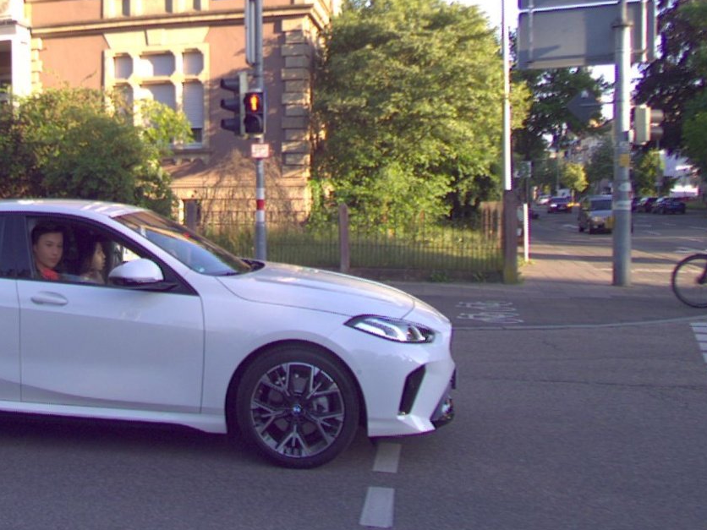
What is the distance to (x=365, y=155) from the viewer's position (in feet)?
65.2

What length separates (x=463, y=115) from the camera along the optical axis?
2082 centimetres

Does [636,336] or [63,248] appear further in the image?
[636,336]

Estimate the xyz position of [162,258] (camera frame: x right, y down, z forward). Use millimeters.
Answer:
(-1062, -30, 4652)

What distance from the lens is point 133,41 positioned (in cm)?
2017

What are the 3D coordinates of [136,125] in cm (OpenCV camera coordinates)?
(-451, -284, 1712)

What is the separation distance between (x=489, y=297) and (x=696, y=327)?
331cm

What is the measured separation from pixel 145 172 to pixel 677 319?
9747 mm

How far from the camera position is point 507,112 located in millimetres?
19379

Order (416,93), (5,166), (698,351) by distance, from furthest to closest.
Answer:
(416,93) → (5,166) → (698,351)

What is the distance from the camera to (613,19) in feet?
49.1

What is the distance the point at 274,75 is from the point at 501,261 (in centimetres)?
739

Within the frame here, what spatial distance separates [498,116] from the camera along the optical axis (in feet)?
66.8

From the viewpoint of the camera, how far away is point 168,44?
2008 cm

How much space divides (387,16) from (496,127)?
3464 millimetres

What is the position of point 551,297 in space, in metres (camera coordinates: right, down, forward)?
(2.80, 0.45, 13.48)

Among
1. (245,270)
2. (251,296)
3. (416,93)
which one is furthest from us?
(416,93)

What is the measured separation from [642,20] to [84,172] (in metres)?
9.80

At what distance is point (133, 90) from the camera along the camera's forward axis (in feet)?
66.4

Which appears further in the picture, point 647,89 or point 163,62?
point 647,89

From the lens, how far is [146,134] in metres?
17.0

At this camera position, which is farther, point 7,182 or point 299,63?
point 299,63

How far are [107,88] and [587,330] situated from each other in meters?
14.0
